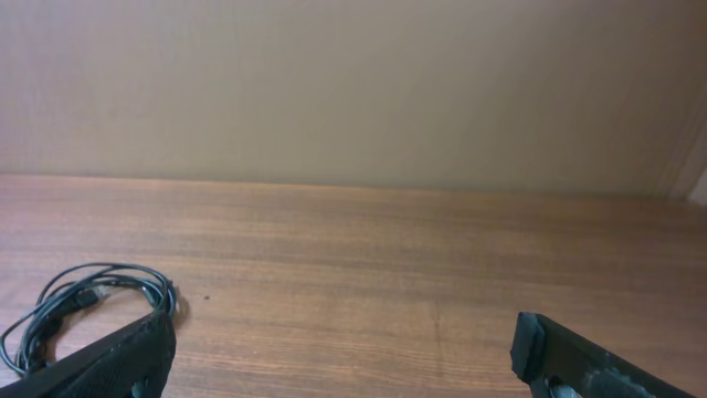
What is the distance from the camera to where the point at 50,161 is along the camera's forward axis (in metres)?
0.668

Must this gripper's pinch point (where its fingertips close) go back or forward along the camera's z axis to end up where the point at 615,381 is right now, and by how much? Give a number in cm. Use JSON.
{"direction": "back", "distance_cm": 3.2}

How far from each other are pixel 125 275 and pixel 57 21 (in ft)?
1.490

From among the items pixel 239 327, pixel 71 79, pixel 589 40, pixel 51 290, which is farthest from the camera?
pixel 71 79

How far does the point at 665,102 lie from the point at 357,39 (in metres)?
0.491

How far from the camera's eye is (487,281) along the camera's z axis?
40.6 centimetres

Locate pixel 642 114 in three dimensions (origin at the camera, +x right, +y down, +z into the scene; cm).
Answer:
(46.5, -13.3, 56.4)

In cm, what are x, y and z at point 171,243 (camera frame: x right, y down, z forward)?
(-23.3, 6.0, 46.7)

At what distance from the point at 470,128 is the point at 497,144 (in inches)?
2.19

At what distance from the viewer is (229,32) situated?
1.806 feet

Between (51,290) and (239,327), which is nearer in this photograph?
(239,327)

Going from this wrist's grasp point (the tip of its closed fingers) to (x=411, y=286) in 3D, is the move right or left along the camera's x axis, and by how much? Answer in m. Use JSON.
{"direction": "right", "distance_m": 0.068}

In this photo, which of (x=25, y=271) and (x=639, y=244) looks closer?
(x=25, y=271)

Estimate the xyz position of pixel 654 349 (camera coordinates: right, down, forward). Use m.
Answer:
(0.275, 0.137, 0.320)

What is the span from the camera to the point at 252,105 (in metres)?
0.599

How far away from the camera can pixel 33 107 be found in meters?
0.623

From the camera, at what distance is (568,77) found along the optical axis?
21.57 inches

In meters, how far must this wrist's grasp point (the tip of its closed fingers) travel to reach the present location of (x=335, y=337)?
0.254

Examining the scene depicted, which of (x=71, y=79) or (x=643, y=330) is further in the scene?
(x=71, y=79)

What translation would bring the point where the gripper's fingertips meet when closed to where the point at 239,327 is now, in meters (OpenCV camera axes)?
(-0.105, 0.088, 0.244)

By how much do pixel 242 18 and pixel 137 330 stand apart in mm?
563

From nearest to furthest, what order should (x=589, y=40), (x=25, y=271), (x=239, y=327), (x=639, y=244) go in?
(x=239, y=327)
(x=25, y=271)
(x=639, y=244)
(x=589, y=40)

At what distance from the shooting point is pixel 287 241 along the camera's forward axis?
475 millimetres

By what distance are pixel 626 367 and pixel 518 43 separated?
0.571 metres

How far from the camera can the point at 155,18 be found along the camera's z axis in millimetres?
548

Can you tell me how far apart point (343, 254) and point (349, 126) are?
246 millimetres

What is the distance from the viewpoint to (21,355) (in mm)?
295
